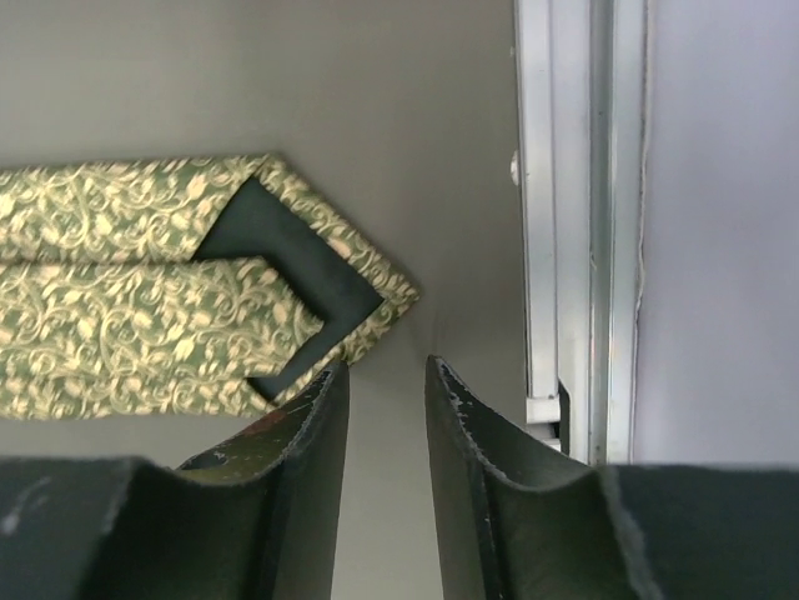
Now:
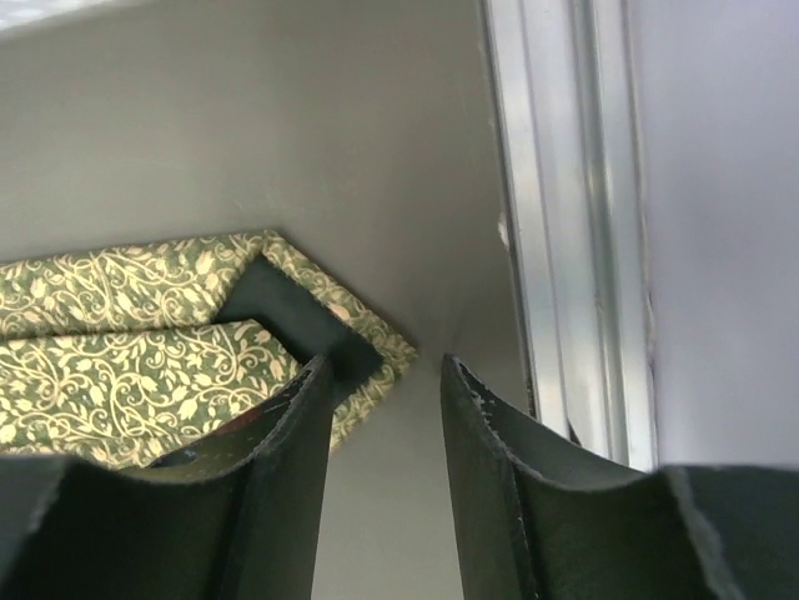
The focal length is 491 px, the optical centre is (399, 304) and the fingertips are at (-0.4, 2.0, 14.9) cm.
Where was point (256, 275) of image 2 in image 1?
[250, 203]
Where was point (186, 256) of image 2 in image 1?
[176, 179]
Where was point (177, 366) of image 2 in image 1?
[174, 304]
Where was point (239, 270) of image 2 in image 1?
[232, 197]
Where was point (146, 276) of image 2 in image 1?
[130, 199]
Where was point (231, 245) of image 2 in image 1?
[226, 170]
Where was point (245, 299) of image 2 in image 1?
[240, 230]
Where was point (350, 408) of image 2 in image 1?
[344, 350]
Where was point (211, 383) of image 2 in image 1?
[209, 323]
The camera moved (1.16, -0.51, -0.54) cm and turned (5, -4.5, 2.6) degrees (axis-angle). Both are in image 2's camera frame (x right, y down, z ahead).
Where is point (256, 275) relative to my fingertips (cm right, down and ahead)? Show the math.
Same point in image 1: (250, 203)
Lens distortion: small
Corrected for the turn = (250, 203) rotated by (-5, 4.5, -2.6) degrees = (290, 254)
Disparity in x = 290 - 256 = 34 px
Pixels from centre = 290 - 399 = -109 px
Depth = (focal length * move right - pixels from centre * move ahead) / disparity = (491 * 1.16 - (-109) * (-0.54)) / 34 = (569.56 - 58.86) / 34 = 510.7 / 34 = 15.0 cm
Right of the camera = (x - centre x) * depth / focal length = (256 - 399) * 15.0 / 491 = -4.4 cm
Down from the camera = (y - centre y) * depth / focal length = (275 - 304) * 15.0 / 491 = -0.9 cm
From the fingertips = (right, down, depth) - fingertips = (-4.4, -0.9, 15.0) - (-0.4, 2.0, 14.9) = (-4.0, -2.9, 0.1) cm
Between the fingers? no
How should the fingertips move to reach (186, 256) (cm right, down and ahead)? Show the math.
Same point in image 1: (176, 179)
Lens distortion: small
Corrected for the turn = (176, 179) rotated by (-5, 4.5, -2.6) degrees = (220, 236)
Disparity in x = 220 - 186 = 34 px
Pixels from centre = 220 - 399 = -179 px
Depth = (focal length * move right - pixels from centre * move ahead) / disparity = (491 * 1.16 - (-179) * (-0.54)) / 34 = (569.56 - 96.66) / 34 = 472.9 / 34 = 13.9 cm
Right of the camera = (x - centre x) * depth / focal length = (186 - 399) * 13.9 / 491 = -6.0 cm
Down from the camera = (y - centre y) * depth / focal length = (256 - 304) * 13.9 / 491 = -1.4 cm
From the fingertips = (right, down, depth) - fingertips = (-6.0, -1.4, 13.9) - (-0.4, 2.0, 14.9) = (-5.6, -3.4, -1.0) cm
Between the fingers? no
